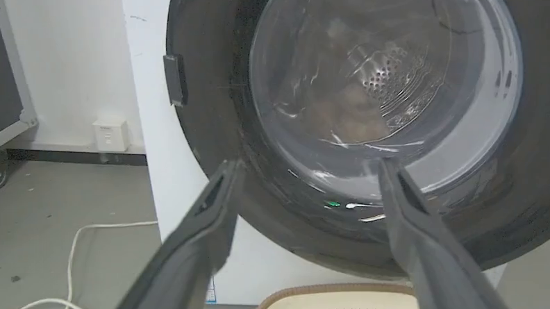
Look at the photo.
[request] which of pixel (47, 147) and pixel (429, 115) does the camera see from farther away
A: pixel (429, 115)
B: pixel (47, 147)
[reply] B
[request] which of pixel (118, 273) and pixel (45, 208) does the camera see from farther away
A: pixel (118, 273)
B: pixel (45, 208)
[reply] B
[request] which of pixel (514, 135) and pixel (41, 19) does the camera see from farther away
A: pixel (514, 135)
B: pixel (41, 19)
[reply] B
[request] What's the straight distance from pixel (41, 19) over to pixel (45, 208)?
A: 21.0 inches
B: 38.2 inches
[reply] A
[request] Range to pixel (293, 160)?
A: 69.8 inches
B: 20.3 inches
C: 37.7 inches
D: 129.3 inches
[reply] B
